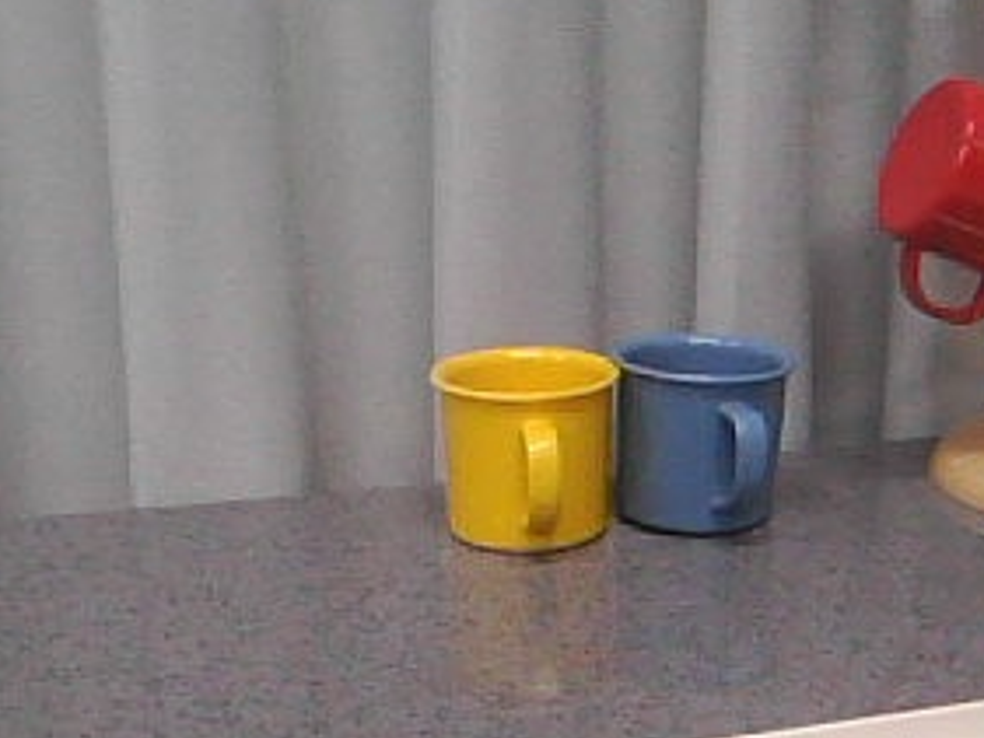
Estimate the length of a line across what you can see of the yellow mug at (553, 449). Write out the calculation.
True span ~ 6.7 cm
Edge pixels: (446, 449), (611, 449)
Span in pixels = 611 - 446 = 165 px
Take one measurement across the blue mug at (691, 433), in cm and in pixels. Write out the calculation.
True span ~ 6.7 cm
Edge pixels: (621, 433), (779, 433)
Span in pixels = 779 - 621 = 158 px
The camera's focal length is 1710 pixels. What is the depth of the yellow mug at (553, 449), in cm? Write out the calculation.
Distance from the camera = focal length * true span / span in pixels = 1710 * 6.7 / 165 = 69.4 cm
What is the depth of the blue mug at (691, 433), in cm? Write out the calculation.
Distance from the camera = focal length * true span / span in pixels = 1710 * 6.7 / 158 = 72.5 cm
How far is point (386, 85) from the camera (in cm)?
73.4
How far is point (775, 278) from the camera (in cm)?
78.2
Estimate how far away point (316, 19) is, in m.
0.718
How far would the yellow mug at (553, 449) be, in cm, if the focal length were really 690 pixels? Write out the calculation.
Distance from the camera = focal length * true span / span in pixels = 690 * 6.7 / 165 = 28.0 cm
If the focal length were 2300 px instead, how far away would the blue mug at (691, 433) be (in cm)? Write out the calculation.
Distance from the camera = focal length * true span / span in pixels = 2300 * 6.7 / 158 = 97.5 cm
